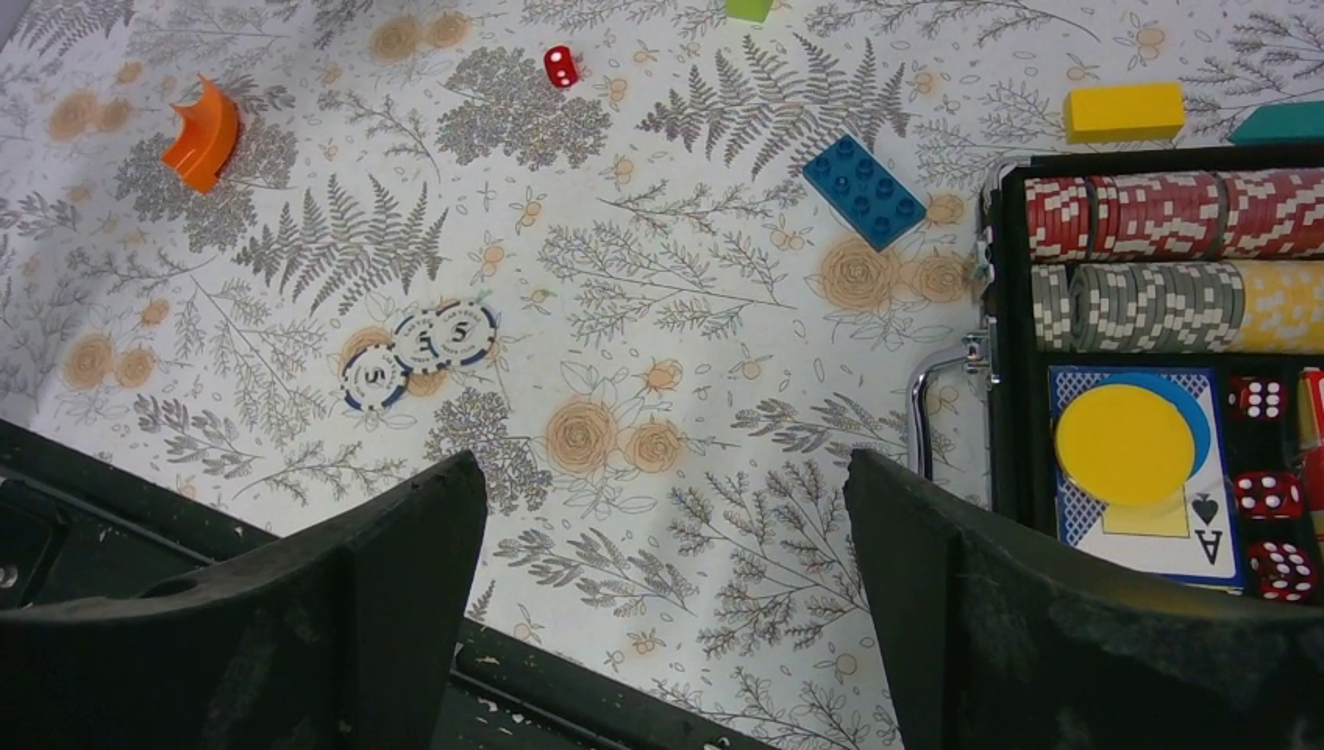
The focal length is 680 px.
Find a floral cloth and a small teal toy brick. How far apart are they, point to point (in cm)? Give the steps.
Floral cloth: pixel (714, 339), depth ≈ 36.5 cm
Small teal toy brick: pixel (848, 175), depth ≈ 36.5 cm
Offset in the image plane ≈ 11.5 cm
Depth offset = 36.5 − 36.5 = 0.0 cm
Straight-line distance = √(offset in the image plane² + depth offset²) = √(11.5² + 0.0²) = 11.5 cm
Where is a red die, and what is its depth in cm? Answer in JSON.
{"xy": [1284, 571], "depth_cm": 25.9}
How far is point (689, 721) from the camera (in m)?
0.317
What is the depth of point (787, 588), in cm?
32.3
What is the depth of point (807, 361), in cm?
35.1
